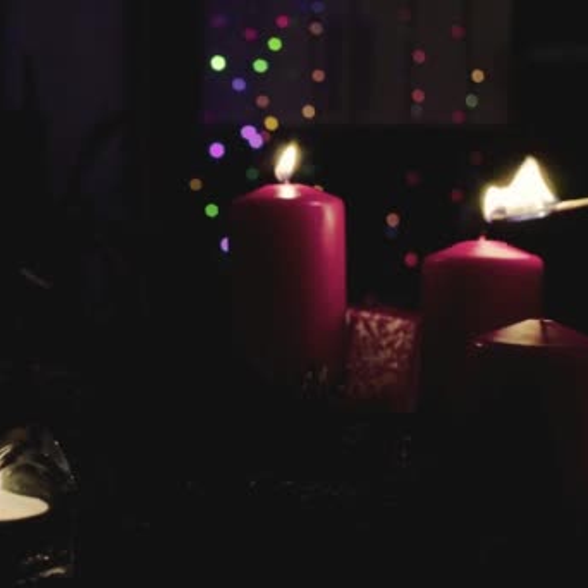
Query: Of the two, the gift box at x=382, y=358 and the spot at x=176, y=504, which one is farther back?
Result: The gift box at x=382, y=358
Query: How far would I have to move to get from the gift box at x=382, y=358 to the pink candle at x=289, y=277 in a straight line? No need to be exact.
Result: About 3 inches
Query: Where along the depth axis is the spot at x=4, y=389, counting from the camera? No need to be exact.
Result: About 26 inches
